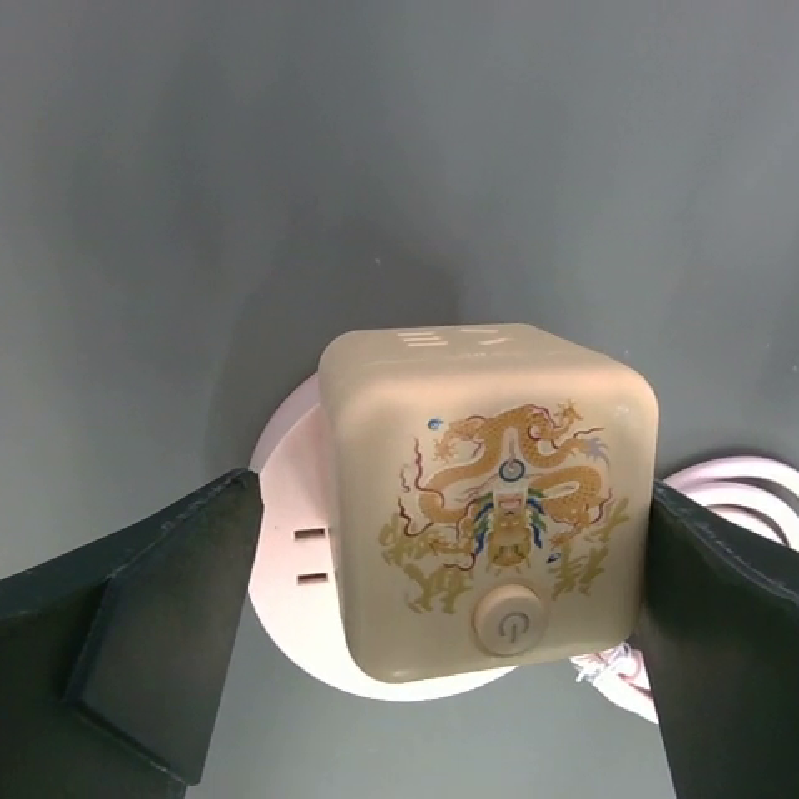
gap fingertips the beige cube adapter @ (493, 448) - 4.6 centimetres
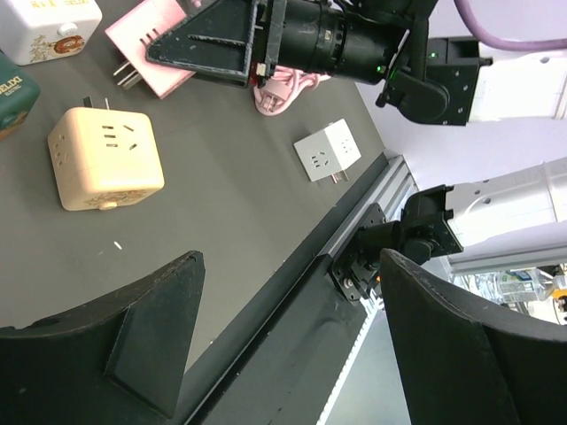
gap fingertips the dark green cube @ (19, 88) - 18.7 centimetres
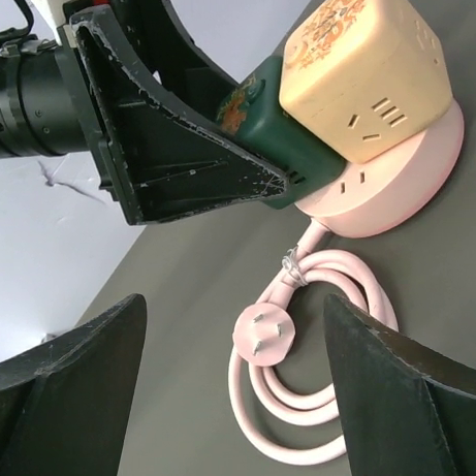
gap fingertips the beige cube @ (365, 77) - 10.2 centimetres
